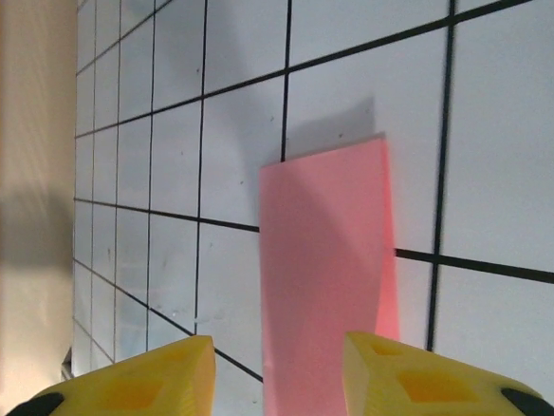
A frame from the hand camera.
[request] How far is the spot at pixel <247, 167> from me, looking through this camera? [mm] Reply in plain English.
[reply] Roughly 261 millimeters.
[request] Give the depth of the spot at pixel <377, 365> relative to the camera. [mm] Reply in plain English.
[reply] Looks like 71 millimeters.
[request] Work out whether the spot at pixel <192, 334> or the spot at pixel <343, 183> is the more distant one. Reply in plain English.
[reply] The spot at pixel <192, 334> is further away.
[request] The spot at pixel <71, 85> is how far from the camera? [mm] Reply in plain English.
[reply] About 659 millimeters from the camera.
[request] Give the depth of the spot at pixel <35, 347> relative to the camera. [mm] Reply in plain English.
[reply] Close to 645 millimeters.
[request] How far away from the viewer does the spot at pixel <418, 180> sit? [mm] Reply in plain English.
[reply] About 168 millimeters from the camera.
